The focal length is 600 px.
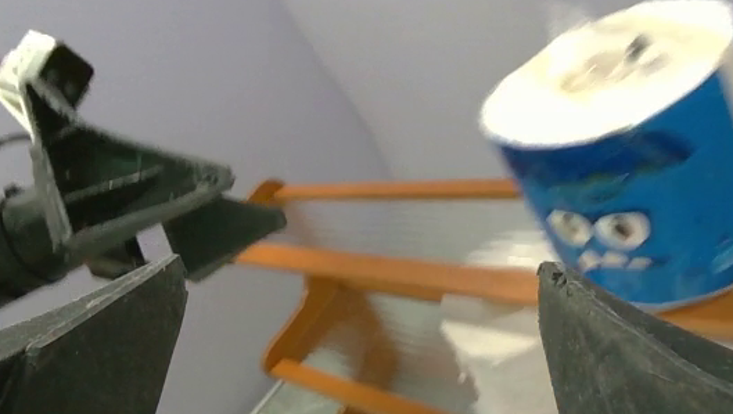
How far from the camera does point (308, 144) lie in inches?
36.77

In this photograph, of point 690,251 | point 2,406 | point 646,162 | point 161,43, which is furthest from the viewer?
point 161,43

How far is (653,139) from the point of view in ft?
0.745

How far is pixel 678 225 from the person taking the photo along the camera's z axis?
24.7 centimetres

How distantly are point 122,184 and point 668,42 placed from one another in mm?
263

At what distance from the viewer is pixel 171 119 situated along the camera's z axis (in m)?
0.804

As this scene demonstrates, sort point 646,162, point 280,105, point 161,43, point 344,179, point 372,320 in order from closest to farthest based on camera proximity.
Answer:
1. point 646,162
2. point 372,320
3. point 161,43
4. point 280,105
5. point 344,179

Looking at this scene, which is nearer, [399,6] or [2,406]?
[2,406]

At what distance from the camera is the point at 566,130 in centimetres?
24.2

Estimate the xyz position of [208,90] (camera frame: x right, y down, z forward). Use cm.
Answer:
(-21.7, -16.1, 83.0)

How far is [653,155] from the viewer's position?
0.231 m

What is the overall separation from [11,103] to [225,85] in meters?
0.504

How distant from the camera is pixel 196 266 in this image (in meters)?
0.395

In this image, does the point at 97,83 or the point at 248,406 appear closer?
the point at 97,83

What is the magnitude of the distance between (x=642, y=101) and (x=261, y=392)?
0.804 m

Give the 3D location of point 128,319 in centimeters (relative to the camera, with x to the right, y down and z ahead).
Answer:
(-4.7, 2.2, 11.9)

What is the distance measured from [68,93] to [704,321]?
1.249 ft

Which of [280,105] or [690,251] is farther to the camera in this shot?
[280,105]

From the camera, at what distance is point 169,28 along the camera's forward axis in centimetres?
79.1

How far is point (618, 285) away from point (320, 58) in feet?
2.398

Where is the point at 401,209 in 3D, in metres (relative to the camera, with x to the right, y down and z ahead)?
(0.030, 0.002, 0.513)

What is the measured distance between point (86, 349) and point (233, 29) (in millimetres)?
802

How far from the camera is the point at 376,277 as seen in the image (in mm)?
423
